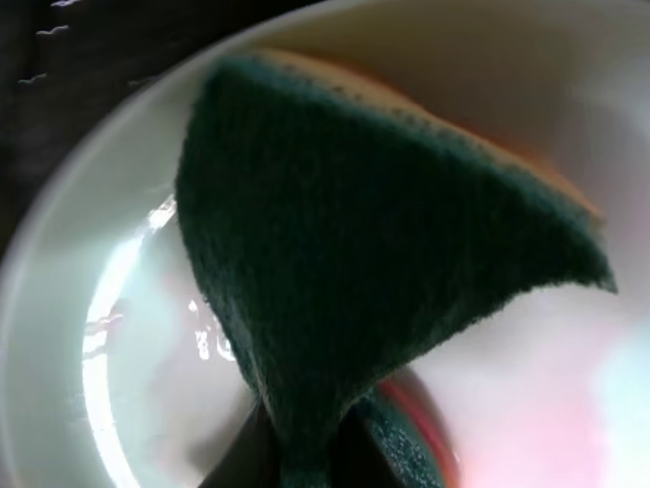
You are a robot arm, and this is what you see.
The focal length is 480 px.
The depth of the sponge @ 374,252 is 2.9 in.
In camera coordinates, the plate @ 64,354 has a depth of 4.6 in.
The straight-line distance between the plate @ 64,354 and the sponge @ 374,252 is 3.5 in.
The photo places the surface at 539,46 at a depth of 3.3 in.
The real-world distance between the surface at 192,379 and the surface at 539,46 is approximately 3.8 in.
